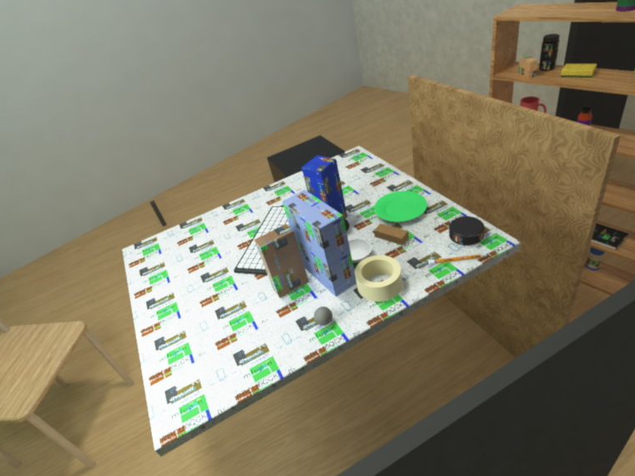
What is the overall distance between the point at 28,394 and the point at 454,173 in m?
1.784

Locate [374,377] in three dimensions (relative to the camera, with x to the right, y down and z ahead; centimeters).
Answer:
(25.0, 60.7, 176.9)

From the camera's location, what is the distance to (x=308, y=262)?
102.7 centimetres

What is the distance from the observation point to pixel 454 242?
40.83 inches

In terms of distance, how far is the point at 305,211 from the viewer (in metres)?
0.910

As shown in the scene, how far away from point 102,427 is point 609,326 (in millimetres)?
2043

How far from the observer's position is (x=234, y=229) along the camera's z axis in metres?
1.295

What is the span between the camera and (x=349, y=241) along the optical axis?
1.091m

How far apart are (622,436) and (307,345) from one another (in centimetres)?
74.7

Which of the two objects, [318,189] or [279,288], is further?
[318,189]

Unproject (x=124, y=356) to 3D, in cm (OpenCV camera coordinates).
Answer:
(-103.0, 63.3, 215.4)

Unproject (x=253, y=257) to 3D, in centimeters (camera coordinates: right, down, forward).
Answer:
(-18.0, 5.5, 113.5)

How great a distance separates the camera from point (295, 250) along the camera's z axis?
0.964m

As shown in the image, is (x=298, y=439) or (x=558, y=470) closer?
(x=558, y=470)

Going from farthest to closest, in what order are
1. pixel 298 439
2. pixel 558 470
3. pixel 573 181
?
pixel 298 439, pixel 573 181, pixel 558 470

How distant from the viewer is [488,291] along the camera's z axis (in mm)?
1674

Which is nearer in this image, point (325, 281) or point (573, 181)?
point (325, 281)

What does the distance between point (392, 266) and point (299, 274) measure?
228 mm

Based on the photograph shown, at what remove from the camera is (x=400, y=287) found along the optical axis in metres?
0.953

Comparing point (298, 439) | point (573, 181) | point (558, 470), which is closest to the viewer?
point (558, 470)

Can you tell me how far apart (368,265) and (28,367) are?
4.837 feet

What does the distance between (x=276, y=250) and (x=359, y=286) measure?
21.4 cm

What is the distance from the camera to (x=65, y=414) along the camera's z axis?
76.40 inches
